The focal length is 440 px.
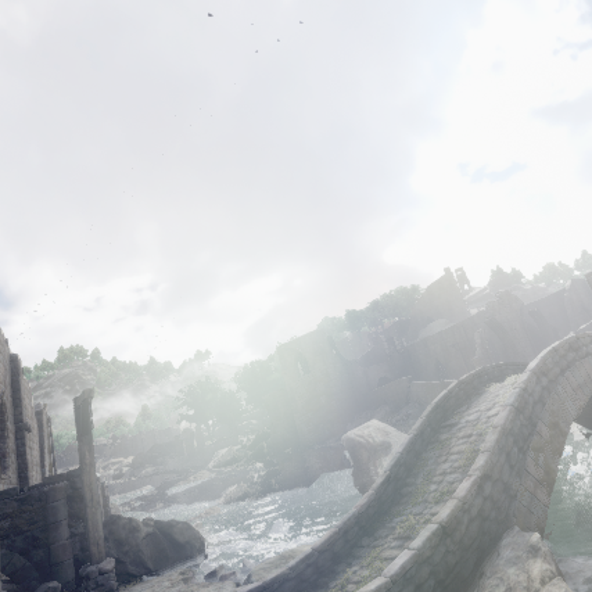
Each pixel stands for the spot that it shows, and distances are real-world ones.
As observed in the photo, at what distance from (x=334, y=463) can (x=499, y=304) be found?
19.9 metres

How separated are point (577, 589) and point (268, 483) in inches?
1529

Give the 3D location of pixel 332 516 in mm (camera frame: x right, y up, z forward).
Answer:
(2228, -11930, 25109)

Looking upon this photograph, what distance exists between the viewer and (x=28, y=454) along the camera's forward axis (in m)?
22.8

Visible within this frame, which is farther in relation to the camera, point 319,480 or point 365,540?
point 319,480

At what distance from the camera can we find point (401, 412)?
1632 inches

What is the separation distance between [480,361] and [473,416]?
2120 cm

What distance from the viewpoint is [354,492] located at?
29.7 meters

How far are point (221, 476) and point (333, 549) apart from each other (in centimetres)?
4838

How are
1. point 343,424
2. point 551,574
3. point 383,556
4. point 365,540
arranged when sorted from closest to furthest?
point 551,574
point 383,556
point 365,540
point 343,424

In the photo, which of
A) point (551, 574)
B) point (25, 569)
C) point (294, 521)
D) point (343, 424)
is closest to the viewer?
point (551, 574)

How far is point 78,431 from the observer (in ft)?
37.1

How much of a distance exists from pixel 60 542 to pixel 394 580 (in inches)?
392

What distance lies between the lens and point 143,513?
44376 millimetres

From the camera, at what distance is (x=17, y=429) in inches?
883

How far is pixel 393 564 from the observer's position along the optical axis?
8.12 metres

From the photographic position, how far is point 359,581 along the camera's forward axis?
9863 millimetres

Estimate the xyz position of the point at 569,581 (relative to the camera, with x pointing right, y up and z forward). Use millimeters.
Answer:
(5022, -5188, 7885)

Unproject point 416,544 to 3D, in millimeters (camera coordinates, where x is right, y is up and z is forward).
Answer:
(2306, -4564, 8339)

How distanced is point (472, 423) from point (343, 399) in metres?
37.2

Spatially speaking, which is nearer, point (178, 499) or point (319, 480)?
point (319, 480)

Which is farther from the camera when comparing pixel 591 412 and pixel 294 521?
pixel 294 521

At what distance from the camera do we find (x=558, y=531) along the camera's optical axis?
12.4 m
